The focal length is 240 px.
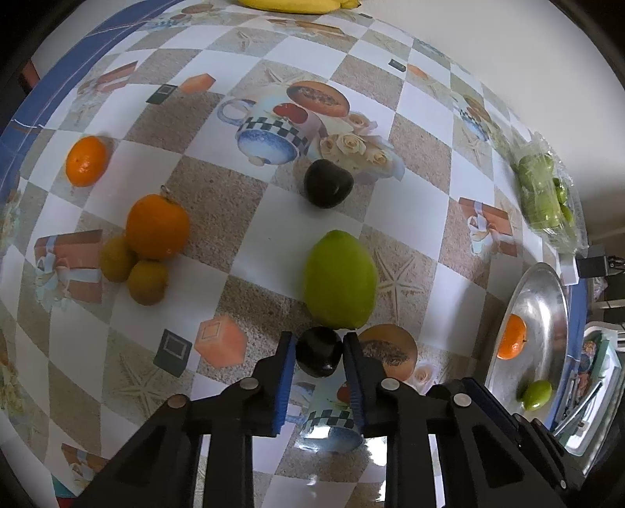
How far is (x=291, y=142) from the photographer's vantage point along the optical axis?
0.15 metres

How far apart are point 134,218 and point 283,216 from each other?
8.6 cm

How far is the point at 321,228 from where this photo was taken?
146 millimetres

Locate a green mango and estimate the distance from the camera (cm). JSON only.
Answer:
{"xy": [340, 279], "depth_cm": 11.2}

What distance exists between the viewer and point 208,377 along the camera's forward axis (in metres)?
0.12

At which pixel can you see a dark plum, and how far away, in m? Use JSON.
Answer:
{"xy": [318, 356], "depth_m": 0.116}

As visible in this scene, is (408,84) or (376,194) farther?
(408,84)

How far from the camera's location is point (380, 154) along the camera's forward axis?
0.527ft

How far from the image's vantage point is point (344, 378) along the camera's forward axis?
0.455 ft

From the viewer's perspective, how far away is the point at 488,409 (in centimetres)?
9.5

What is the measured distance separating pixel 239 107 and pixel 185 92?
0.06 metres

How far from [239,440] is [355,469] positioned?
0.14 meters

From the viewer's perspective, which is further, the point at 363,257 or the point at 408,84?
the point at 408,84

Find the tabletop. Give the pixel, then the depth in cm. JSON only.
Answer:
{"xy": [242, 219], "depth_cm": 13.5}

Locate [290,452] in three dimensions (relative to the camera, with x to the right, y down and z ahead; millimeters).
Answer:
(-17, 116, 125)

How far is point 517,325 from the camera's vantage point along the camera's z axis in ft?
0.48

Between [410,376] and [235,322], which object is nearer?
[235,322]

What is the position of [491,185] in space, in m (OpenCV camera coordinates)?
(0.186, -0.095, 0.193)

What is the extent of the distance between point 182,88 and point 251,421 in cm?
22.8

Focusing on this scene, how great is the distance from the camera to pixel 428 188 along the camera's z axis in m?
0.17
